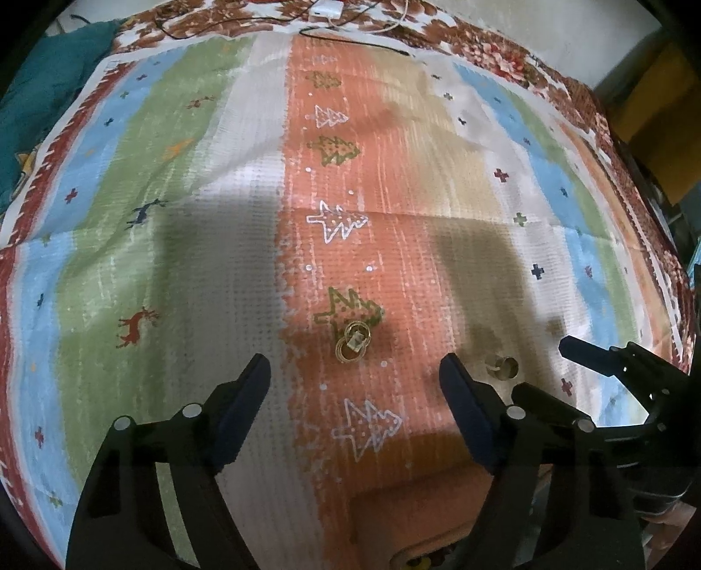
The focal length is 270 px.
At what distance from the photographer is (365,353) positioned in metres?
0.160

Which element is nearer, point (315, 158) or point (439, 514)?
point (439, 514)

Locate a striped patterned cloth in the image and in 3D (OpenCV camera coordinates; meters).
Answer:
[218,175], at (-0.101, -0.085, 0.168)

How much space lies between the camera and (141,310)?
13.2cm

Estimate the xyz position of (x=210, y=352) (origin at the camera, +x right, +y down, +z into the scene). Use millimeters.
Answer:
(-84, 36, 137)

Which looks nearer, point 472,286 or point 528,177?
point 472,286

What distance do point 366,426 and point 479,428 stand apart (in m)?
0.088

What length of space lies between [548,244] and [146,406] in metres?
0.377

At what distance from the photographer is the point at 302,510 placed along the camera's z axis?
11.5 centimetres

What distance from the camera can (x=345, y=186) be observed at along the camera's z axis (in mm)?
198

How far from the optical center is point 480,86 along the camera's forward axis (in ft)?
1.186

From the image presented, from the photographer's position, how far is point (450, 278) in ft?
0.634

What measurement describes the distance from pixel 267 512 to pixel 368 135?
29.9 centimetres

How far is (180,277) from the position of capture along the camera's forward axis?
146mm

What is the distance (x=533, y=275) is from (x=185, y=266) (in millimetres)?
289

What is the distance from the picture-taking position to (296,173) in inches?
7.23

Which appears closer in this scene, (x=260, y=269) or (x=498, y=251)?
(x=260, y=269)

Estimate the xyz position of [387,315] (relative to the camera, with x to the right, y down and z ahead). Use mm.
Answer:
(21, 17, 172)
